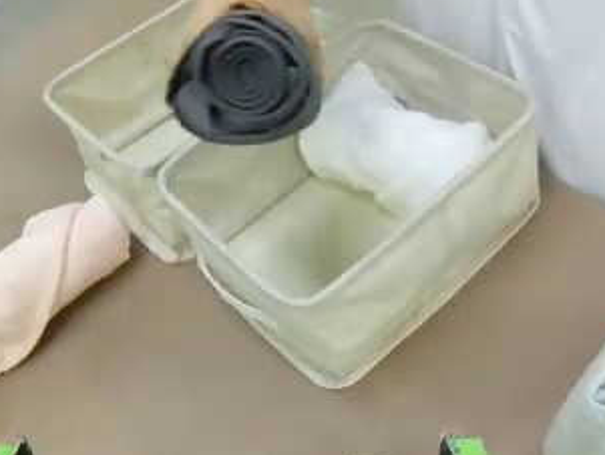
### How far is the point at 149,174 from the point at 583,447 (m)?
Best guess: 0.43 m.

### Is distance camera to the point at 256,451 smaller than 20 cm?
no

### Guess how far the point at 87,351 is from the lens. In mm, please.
Somewhere near 696 mm.

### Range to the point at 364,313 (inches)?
Estimated at 22 in.

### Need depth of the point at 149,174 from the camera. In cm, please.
That's 65 cm.

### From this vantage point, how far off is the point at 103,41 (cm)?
I'd say 105 cm.

